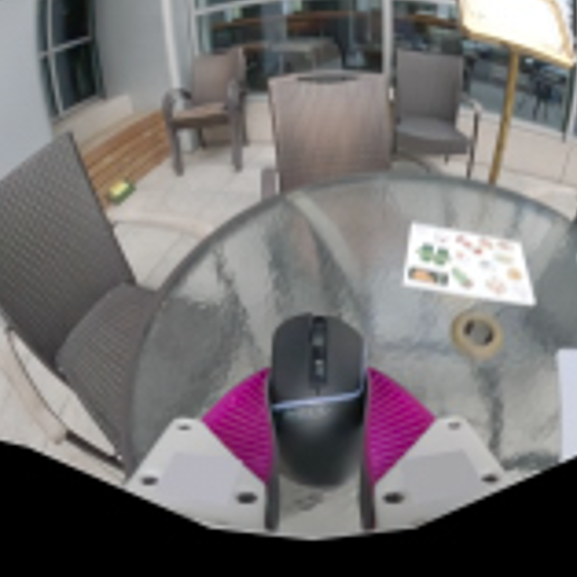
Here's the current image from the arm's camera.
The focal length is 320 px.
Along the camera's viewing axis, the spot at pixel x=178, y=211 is 2.08 m out.
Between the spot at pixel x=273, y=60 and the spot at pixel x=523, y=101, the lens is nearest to the spot at pixel x=523, y=101.
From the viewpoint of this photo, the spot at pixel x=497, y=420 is 0.28 m away.
